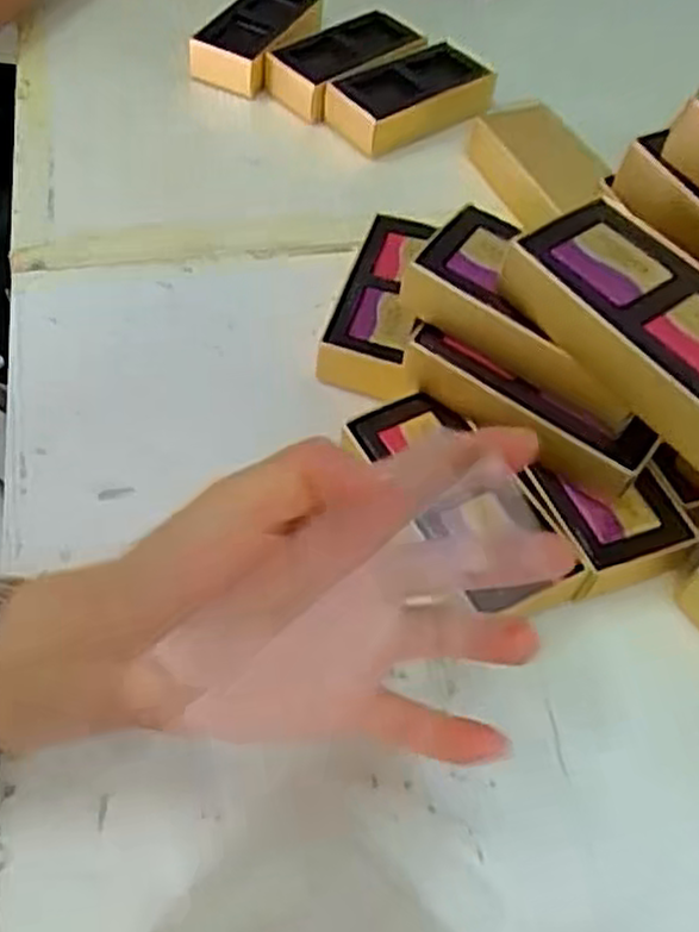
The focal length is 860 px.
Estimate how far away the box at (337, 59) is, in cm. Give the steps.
Opposite edges: (274, 101), (388, 14)
Real size ~ 10.6 cm
Size in the image = sqrt((388 - 274)**2 + (101 - 14)**2) = 143 px
Distance = focal length * real size / size in the image = 860 * 10.6 / 143 = 63.7 cm
